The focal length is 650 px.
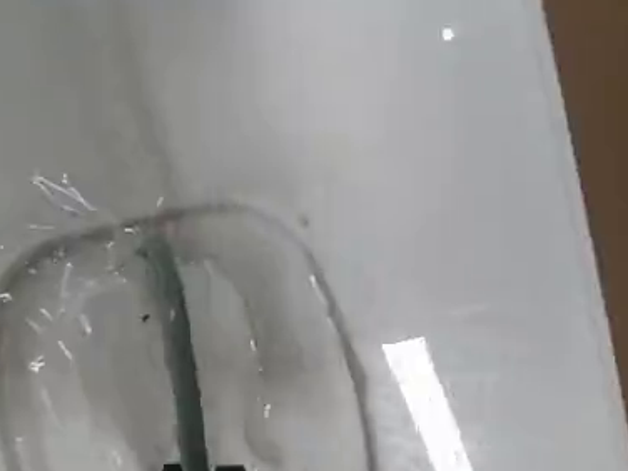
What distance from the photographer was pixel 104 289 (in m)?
0.16

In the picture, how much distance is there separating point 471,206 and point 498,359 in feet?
0.13

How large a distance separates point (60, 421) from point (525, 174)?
0.449 feet

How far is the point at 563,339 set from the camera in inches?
6.88

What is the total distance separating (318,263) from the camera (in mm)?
168

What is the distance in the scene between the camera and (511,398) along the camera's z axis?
0.17 meters

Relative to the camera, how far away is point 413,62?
6.59 inches

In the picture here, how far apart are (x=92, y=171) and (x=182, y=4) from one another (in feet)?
0.16

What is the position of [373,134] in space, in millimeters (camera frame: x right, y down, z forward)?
(15, -25, 167)

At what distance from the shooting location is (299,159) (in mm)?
166

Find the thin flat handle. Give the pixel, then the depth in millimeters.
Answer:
[177, 366], 164 millimeters

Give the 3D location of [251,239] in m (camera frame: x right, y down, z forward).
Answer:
(-0.016, 0.001, 0.166)

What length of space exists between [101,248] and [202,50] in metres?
0.06

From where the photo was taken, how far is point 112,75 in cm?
16.0

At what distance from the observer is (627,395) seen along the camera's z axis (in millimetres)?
180
